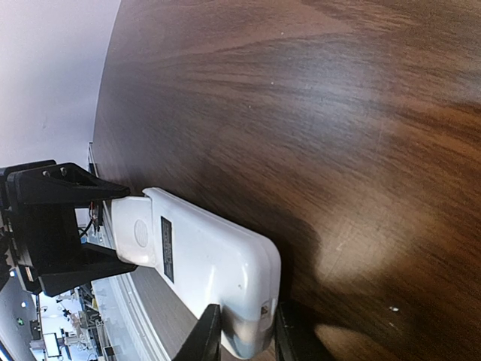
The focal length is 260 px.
- fingertips → the black label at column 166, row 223: 6.6 cm
